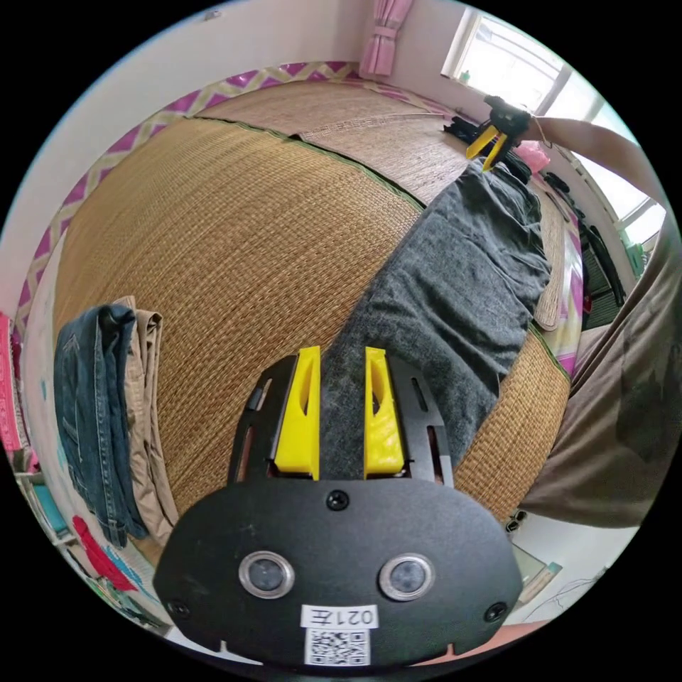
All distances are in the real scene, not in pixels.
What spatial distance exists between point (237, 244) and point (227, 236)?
3.6 cm

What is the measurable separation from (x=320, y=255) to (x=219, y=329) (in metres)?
0.203

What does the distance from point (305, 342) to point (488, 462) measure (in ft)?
1.275

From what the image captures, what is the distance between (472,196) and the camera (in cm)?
39.3

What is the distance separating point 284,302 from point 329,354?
0.106 metres

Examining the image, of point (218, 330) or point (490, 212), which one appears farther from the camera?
point (490, 212)

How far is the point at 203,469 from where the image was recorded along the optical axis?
0.239m

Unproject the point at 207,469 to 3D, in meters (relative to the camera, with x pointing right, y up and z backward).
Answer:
(-0.222, -0.198, -0.240)

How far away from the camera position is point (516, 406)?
0.986 ft

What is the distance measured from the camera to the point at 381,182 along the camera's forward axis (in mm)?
381

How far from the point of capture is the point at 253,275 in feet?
0.987

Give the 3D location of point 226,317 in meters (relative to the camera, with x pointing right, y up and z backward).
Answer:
(-0.189, 0.046, -0.285)

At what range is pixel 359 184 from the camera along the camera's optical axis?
0.369 metres

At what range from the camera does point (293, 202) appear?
0.336 metres

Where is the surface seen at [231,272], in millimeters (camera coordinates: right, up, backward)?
(-196, 126, -300)

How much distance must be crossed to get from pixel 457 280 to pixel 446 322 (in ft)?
0.335

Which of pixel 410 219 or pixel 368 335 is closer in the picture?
pixel 368 335

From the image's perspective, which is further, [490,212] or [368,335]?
[490,212]

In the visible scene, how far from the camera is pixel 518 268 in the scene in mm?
372

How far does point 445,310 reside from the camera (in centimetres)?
30.6

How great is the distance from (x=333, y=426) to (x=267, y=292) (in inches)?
8.72
